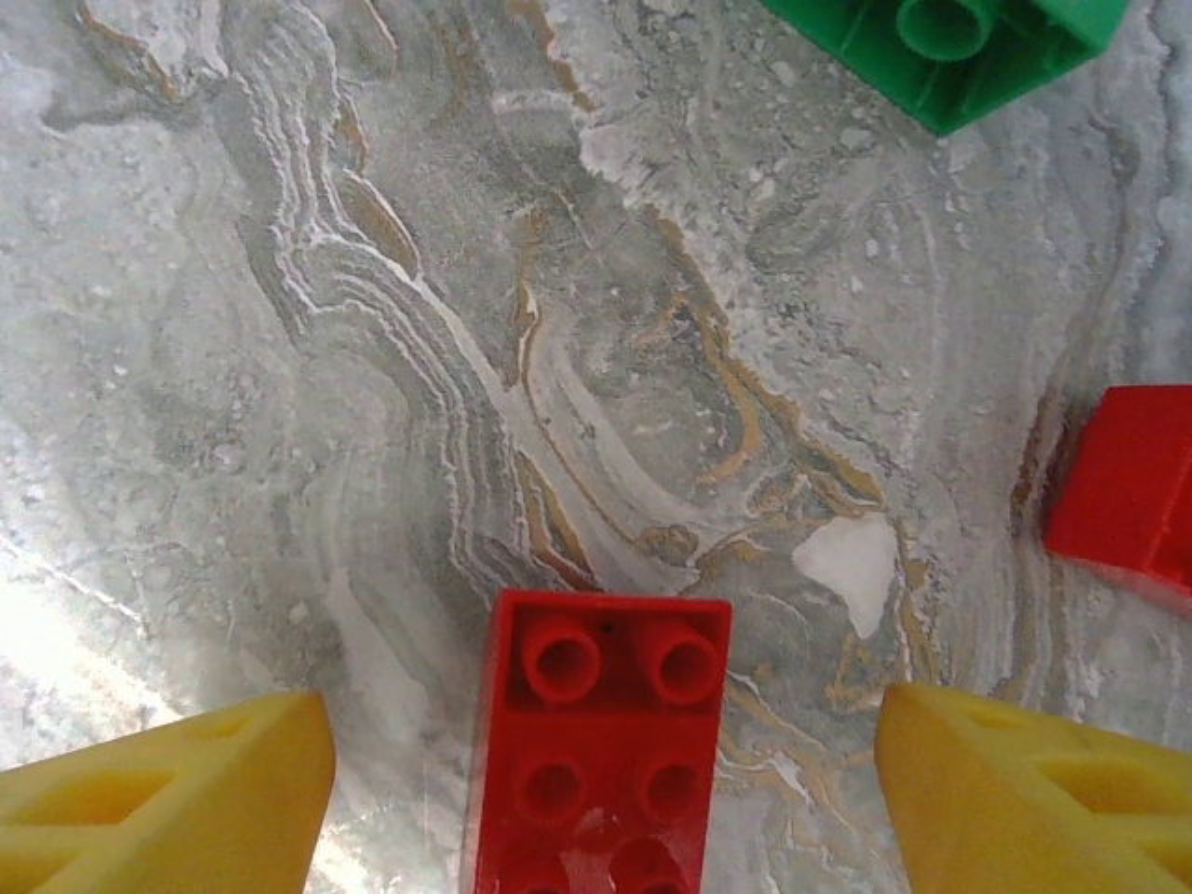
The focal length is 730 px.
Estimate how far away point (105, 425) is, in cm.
9.8
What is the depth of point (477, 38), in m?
0.106
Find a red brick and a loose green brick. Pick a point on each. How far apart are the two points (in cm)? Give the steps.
Red brick: at (596, 745), depth: about 9.6 cm
Loose green brick: at (950, 47), depth: about 10.6 cm
Gap in the image plane: about 11.1 cm
Depth gap = 10.6 - 9.6 = 1.0 cm
Straight-line distance = sqrt(gap in the image plane^2 + depth gap^2) = sqrt(11.1^2 + 1.0^2) = 11.1 cm
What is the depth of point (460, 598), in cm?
11.0
